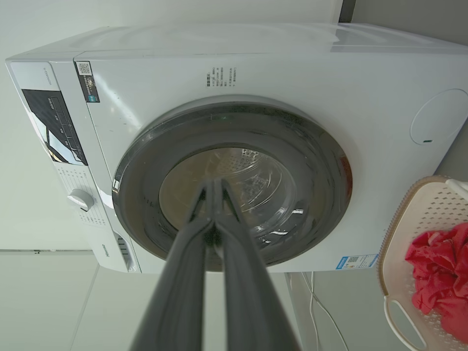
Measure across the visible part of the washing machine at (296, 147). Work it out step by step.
True size ≈ 80.3 cm
Endpoints: (45, 149), (449, 146)
Size in pixels = √((449 - 45)² + (149 - 146)²) = 404 px
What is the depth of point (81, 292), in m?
1.221
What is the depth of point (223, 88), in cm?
39.1
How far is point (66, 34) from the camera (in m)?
0.832
